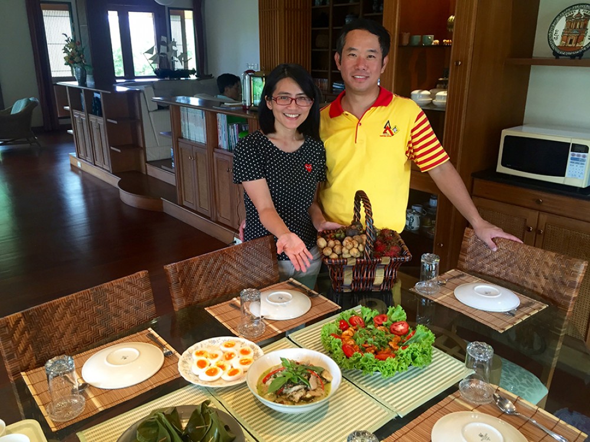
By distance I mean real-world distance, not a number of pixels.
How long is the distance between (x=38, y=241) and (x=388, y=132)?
3.65 m

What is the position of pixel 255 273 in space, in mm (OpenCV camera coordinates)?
(-148, 197, 1830)

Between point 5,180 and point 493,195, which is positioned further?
point 5,180

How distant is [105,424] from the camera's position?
3.45 feet

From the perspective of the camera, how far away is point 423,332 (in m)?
1.23

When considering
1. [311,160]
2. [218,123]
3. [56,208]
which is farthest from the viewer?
[56,208]

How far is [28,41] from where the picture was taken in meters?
9.27

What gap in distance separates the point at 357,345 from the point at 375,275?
1.34 feet

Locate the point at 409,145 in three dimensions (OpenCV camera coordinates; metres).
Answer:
(0.46, -0.30, 1.93)

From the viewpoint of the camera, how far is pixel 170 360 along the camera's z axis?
1269 millimetres

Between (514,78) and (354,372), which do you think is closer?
(354,372)

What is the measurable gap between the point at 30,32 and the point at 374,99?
31.4ft

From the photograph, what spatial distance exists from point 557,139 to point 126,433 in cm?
251

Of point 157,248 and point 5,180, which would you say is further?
point 5,180

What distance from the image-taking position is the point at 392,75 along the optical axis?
9.98 feet

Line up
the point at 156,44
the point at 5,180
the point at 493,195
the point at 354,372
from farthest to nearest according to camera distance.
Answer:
the point at 156,44 → the point at 5,180 → the point at 493,195 → the point at 354,372

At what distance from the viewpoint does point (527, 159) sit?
2.69 meters

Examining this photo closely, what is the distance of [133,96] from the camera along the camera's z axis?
6.19 metres

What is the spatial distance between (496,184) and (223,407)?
221cm

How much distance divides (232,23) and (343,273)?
26.7ft

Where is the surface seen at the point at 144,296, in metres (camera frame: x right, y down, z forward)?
(-0.48, 0.24, 1.56)

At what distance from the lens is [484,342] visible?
1387 mm

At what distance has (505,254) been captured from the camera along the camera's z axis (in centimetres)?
184
